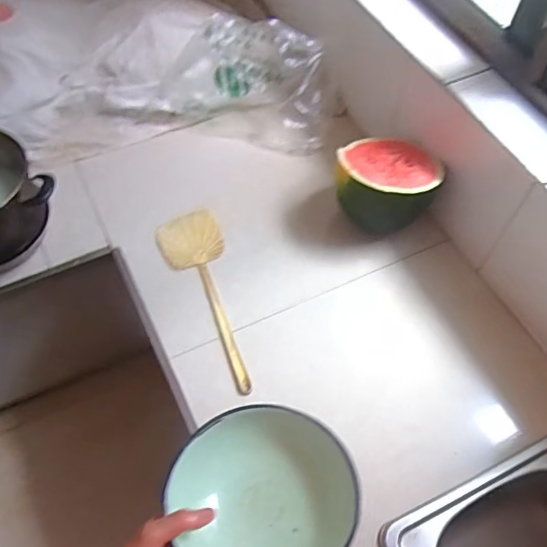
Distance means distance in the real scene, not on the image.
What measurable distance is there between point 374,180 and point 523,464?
0.498 m

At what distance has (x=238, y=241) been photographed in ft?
3.075

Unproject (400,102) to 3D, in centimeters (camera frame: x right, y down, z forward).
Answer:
(23.6, -30.9, 95.7)

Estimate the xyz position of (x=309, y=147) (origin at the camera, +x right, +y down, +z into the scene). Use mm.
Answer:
(75, -254, 1061)

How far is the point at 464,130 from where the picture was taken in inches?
32.74

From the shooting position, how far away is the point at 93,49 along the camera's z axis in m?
1.158

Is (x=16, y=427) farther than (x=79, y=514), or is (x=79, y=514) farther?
(x=79, y=514)

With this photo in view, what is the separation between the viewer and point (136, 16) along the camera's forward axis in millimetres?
1178

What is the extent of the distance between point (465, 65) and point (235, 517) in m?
0.803

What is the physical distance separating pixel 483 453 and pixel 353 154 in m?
0.550

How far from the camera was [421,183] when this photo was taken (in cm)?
84.0

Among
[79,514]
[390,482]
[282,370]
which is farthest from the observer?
[79,514]

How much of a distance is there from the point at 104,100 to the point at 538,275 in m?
0.920

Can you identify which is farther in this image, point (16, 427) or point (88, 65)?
point (16, 427)

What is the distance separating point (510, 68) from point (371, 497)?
0.720 metres

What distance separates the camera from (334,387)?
0.748 meters

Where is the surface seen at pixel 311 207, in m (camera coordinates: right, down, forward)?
(0.080, -0.129, 1.032)

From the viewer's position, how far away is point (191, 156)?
108.3 cm

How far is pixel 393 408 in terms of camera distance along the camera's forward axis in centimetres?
72.6

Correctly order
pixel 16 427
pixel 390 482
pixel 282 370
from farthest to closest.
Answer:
1. pixel 16 427
2. pixel 282 370
3. pixel 390 482

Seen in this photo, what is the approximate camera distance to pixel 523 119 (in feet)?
2.644

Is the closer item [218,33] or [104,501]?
[218,33]

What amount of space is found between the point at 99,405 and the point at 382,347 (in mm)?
1248
